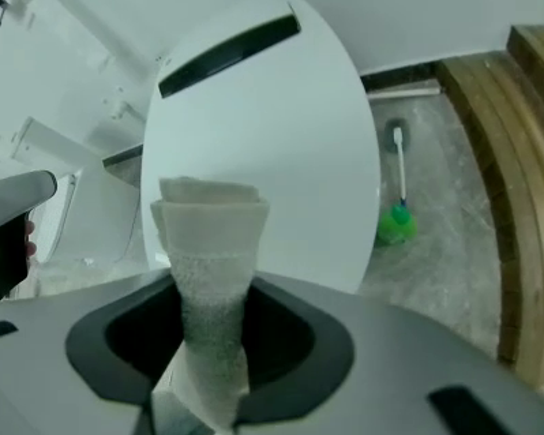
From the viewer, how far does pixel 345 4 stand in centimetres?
39.4

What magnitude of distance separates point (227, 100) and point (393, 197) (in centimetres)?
57.8

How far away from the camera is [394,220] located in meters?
0.429

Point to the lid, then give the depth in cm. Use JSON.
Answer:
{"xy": [292, 127], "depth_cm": 24.5}

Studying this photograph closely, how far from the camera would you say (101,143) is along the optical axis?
0.971 m

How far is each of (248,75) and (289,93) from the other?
8.0 cm

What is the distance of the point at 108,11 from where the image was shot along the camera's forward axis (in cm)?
28.2

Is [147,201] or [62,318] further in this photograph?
[147,201]

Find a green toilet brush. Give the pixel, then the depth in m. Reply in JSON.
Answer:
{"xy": [397, 222], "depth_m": 0.426}

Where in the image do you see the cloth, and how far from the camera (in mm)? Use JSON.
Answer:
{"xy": [210, 250], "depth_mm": 81}

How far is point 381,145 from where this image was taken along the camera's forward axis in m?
0.667

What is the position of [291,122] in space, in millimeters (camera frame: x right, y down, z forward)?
(28, -117, 246)

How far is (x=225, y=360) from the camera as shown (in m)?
0.105

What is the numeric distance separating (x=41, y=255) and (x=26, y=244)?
939mm

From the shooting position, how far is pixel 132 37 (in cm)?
39.3

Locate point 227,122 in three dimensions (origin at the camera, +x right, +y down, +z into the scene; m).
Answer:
(-0.062, -0.139, 0.276)

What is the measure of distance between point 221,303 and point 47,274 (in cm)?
228.6

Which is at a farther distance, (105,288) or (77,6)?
(77,6)

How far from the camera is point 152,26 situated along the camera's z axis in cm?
37.7

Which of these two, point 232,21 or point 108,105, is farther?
point 108,105
